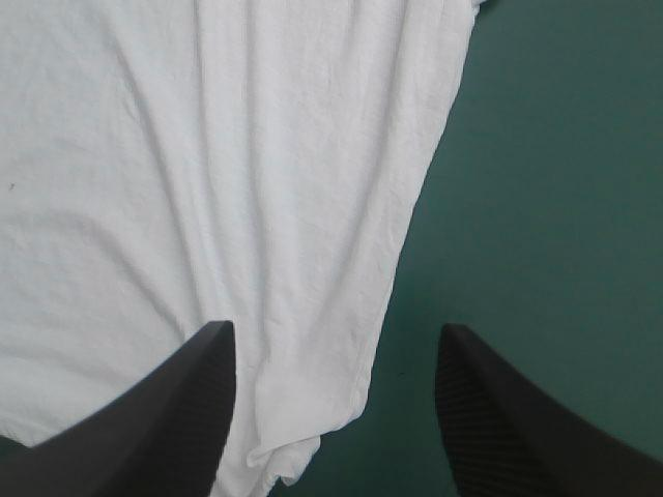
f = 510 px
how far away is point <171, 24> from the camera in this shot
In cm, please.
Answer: Depth: 36.1 cm.
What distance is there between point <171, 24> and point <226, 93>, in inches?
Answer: 2.6 in
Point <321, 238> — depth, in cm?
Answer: Maybe 32.9 cm.
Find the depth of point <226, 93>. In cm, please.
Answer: That's 34.7 cm.
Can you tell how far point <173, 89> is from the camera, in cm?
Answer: About 35.5 cm from the camera.
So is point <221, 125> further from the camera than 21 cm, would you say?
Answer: Yes.
